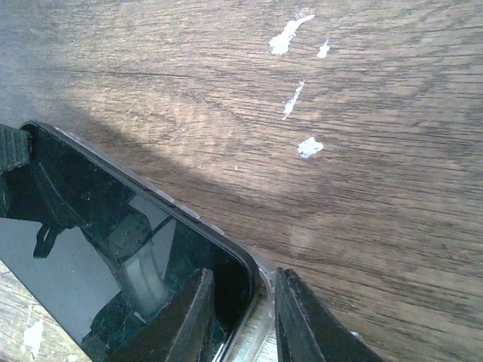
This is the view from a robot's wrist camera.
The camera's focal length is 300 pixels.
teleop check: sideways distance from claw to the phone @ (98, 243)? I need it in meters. Left by 0.060 m.
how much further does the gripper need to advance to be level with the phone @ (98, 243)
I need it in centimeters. 2.5 cm.
